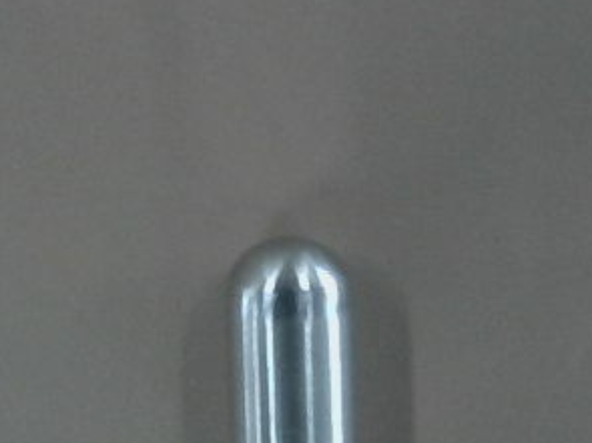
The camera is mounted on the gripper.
depth to point (392, 29) - 187 millimetres
real distance point (404, 225) to point (348, 25) - 42 millimetres
point (404, 225) range from camera - 193 millimetres
Euclidean distance point (332, 161) to point (392, 29) - 29 millimetres
